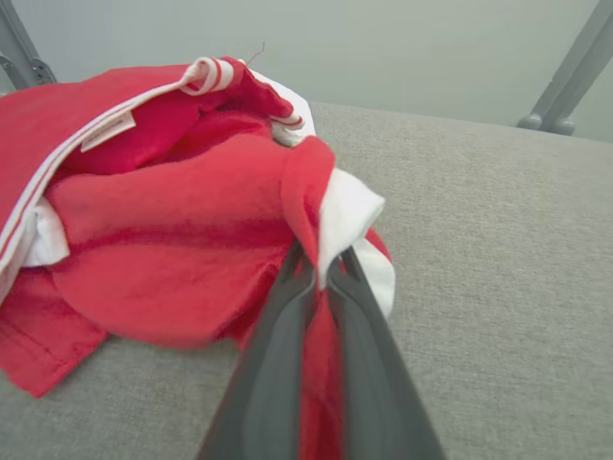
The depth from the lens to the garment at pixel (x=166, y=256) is 141 mm.
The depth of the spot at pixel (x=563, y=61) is 480 mm.
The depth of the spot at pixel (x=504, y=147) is 274 mm.
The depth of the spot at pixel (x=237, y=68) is 156 mm.
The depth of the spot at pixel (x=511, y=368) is 148 mm.
